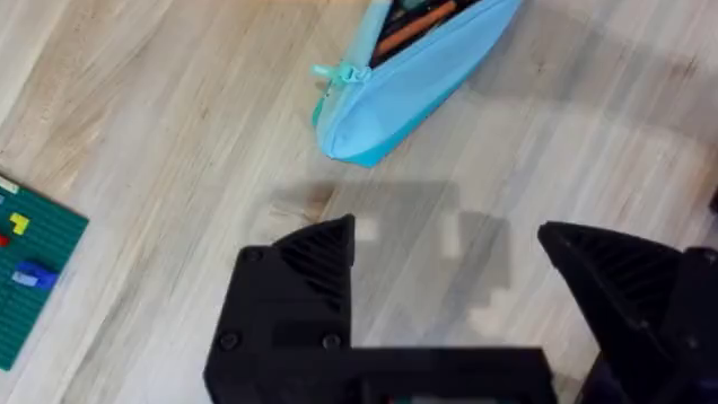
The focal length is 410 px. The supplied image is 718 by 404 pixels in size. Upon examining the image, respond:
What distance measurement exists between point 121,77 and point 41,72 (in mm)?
79

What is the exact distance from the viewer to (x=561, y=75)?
0.403 m

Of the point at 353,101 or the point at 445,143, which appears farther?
the point at 445,143

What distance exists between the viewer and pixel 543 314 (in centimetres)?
38.2

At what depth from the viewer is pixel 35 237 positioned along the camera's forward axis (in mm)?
383

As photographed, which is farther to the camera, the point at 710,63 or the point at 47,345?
the point at 710,63

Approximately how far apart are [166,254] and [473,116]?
0.320 m

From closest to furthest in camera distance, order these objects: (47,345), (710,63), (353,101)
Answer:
1. (353,101)
2. (47,345)
3. (710,63)

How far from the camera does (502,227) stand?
0.389m

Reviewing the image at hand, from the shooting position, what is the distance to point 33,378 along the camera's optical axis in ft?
1.229

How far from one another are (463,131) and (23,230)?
1.403 feet

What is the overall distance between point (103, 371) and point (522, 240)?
40.8 cm

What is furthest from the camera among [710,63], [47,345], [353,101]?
[710,63]

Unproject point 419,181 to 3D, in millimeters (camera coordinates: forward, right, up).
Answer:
(393, 57, 20)

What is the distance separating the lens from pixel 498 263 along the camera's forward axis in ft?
1.266

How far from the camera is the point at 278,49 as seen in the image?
1.327ft

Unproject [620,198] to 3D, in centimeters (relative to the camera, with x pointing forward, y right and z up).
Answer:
(39.2, 24.7, 0.4)

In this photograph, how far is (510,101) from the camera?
1.314 feet

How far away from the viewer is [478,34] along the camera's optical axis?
31.7 cm

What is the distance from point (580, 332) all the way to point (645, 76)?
25.4cm

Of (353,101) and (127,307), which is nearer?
(353,101)

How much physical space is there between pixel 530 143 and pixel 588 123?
0.198 ft

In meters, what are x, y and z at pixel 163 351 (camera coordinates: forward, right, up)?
(0.377, -0.181, -0.138)
